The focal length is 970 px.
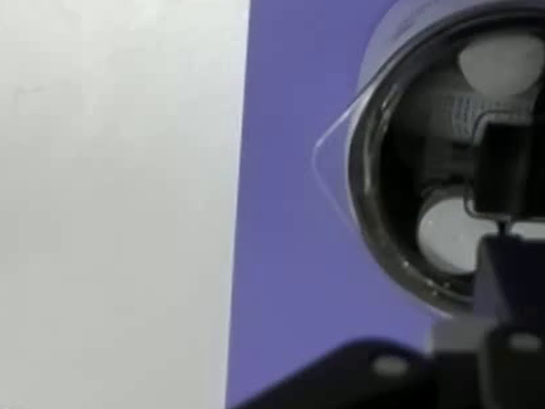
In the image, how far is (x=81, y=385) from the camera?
386 mm

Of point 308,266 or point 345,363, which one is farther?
point 308,266

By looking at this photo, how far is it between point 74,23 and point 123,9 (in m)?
0.018

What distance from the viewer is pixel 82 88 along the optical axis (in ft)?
1.132

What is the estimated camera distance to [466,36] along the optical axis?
22.5 centimetres

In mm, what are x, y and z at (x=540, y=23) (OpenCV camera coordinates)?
(63, -43, 224)

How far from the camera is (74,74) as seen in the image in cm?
34.4

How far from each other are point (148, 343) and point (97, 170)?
0.231ft

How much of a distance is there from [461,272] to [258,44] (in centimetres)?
11.9

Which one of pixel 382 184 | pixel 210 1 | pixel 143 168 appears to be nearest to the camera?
pixel 382 184

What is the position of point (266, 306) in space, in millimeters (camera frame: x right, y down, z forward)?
(-2, 38, 363)

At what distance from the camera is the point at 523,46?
230mm

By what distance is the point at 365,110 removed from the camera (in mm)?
233

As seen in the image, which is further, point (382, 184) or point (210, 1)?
point (210, 1)

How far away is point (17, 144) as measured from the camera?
0.355 meters

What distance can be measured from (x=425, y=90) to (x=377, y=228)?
0.037 meters

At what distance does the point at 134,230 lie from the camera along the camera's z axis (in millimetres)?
361

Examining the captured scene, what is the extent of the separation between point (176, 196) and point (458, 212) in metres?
0.135

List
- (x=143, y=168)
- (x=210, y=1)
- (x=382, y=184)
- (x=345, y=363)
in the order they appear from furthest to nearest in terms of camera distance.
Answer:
1. (x=143, y=168)
2. (x=210, y=1)
3. (x=382, y=184)
4. (x=345, y=363)

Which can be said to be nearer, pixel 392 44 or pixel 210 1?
pixel 392 44

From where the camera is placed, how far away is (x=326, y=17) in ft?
1.064

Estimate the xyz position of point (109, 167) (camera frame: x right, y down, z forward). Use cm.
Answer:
(-5.8, -1.3, 35.4)
